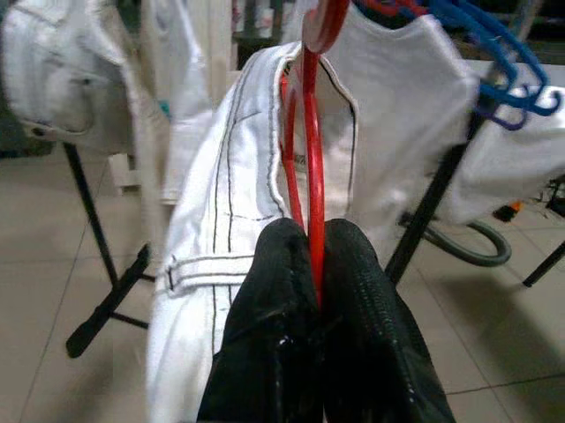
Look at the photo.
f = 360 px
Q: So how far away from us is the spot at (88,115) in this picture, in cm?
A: approximately 48.3 cm
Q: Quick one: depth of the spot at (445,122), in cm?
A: approximately 37.0 cm
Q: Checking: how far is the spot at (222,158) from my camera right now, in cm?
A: approximately 15.0 cm
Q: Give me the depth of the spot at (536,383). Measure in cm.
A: approximately 94.8 cm
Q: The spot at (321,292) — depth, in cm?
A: approximately 7.4 cm
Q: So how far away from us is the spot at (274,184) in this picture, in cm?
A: approximately 13.6 cm
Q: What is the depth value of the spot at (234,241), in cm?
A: approximately 12.9 cm
